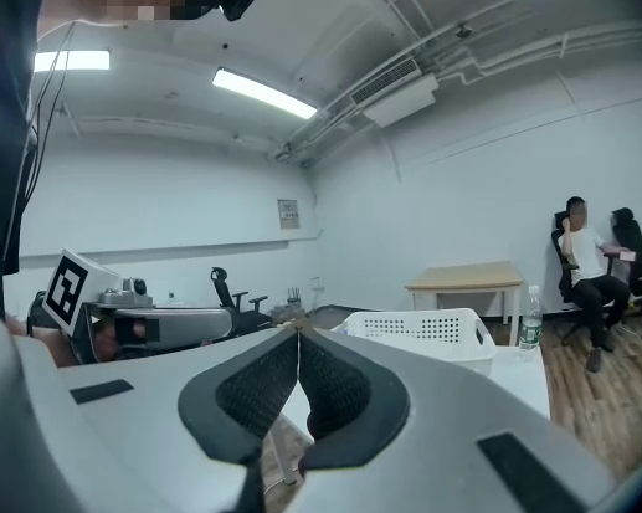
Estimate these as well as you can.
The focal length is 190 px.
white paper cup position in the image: not visible
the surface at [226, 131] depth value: 2.16 meters
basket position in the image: [422, 326]
